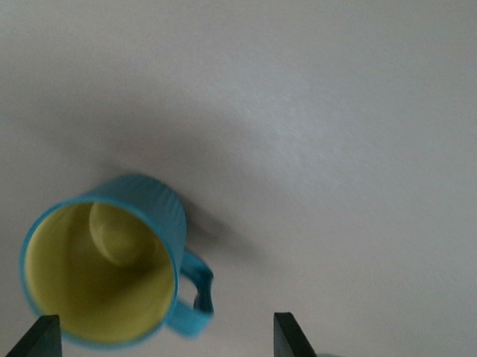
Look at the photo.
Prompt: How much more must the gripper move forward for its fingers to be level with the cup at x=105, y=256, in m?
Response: 0.112

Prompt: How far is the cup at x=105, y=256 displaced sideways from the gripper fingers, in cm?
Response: left: 5.4

